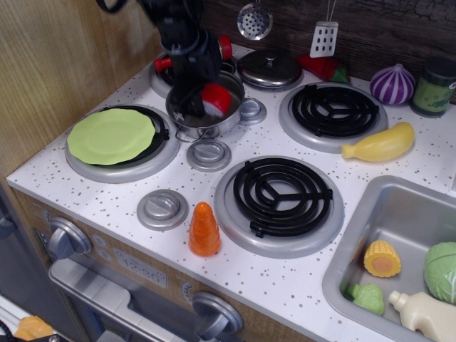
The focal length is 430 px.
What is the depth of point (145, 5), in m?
0.37
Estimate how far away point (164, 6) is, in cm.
37.2
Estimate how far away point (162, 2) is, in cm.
36.0
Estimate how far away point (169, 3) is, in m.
0.36
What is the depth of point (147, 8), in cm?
38.3
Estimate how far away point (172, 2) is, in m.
0.36
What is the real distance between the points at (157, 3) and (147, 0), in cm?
1.0
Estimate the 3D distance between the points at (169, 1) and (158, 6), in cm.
2.1
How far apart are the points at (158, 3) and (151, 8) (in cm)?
2.1
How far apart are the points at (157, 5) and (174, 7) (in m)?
0.01
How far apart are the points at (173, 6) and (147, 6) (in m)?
0.02
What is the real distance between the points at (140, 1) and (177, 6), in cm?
3.7
